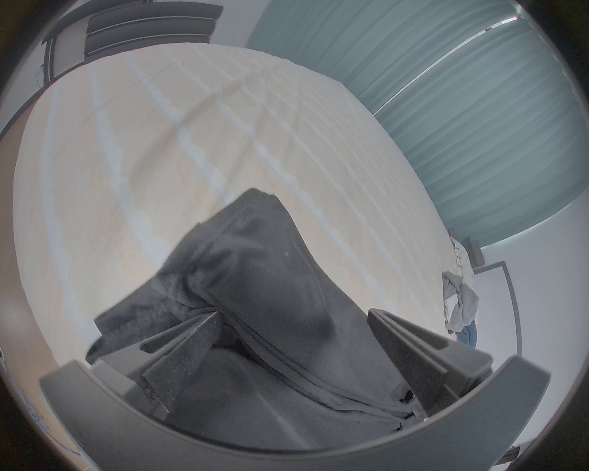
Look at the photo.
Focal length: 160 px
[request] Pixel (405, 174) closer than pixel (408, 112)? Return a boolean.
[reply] True
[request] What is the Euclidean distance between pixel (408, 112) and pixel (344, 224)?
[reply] Around 142.8 centimeters.
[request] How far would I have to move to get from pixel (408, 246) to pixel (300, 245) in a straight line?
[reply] Around 30.8 centimeters.
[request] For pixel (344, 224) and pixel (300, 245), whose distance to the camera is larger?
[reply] Pixel (344, 224).
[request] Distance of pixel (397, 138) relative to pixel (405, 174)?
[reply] Around 79.3 centimeters.
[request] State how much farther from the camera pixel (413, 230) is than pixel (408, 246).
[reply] Around 6.5 centimeters.
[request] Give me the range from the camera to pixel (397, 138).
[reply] Around 105.2 centimeters.
